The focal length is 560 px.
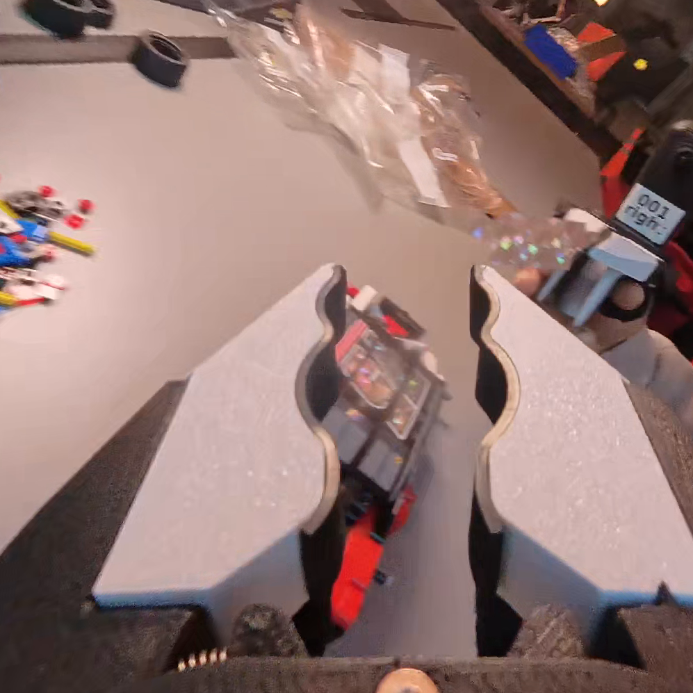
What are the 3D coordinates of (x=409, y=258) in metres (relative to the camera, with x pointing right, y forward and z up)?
(0.068, 0.546, 0.088)

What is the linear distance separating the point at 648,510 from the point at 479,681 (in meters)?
0.03

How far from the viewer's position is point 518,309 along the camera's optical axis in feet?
0.36

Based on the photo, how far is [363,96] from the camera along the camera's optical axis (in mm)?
571

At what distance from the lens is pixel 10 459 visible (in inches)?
9.39

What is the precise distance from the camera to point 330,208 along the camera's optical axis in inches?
20.24

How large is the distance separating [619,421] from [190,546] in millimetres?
63

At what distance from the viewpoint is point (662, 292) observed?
3.435 ft

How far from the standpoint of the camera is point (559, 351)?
9.8cm

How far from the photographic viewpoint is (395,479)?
255mm

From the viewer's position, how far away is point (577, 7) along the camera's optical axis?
179.99 inches

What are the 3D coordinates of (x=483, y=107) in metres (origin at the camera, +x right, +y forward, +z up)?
(0.286, 1.085, 0.485)

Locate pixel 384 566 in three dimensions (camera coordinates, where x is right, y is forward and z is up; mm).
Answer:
(23, 301, -116)

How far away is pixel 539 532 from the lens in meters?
0.07
